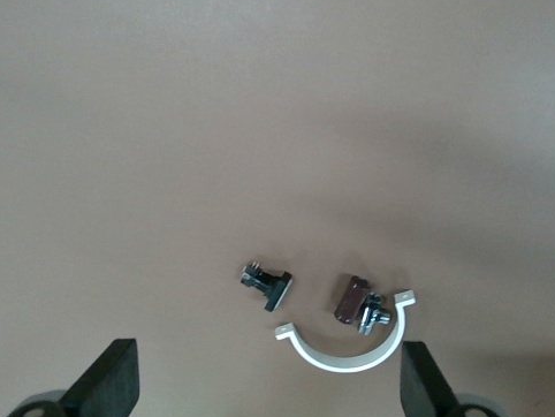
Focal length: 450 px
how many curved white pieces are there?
there's just one curved white piece.
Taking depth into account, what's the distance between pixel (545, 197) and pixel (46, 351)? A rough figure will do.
749 millimetres
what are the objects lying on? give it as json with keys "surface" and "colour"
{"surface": "plain flat surface", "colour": "greyish beige"}
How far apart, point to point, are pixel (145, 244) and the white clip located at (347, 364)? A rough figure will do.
331 millimetres
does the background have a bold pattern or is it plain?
it's plain, with just some soft shadows across it.
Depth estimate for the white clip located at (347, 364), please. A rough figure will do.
639 millimetres
